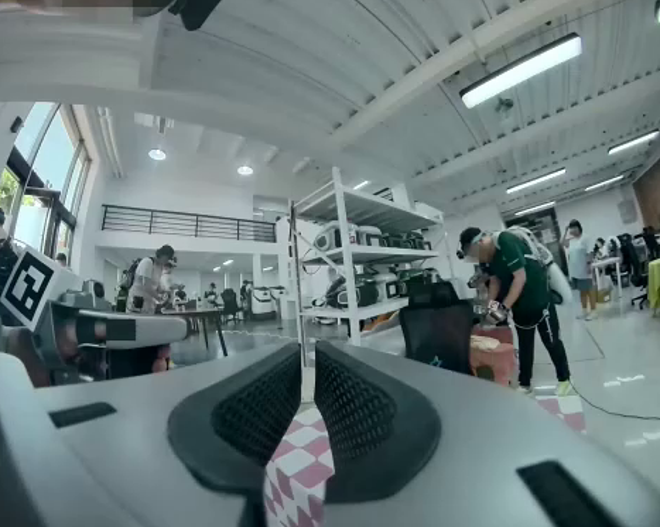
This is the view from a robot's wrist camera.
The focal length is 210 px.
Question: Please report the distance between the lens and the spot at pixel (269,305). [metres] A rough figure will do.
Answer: 6.95 metres.

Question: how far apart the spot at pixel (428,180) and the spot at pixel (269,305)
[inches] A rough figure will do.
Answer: 233 inches.

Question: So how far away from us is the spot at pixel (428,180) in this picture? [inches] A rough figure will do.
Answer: 135 inches.

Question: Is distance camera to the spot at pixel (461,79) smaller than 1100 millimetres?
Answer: No.

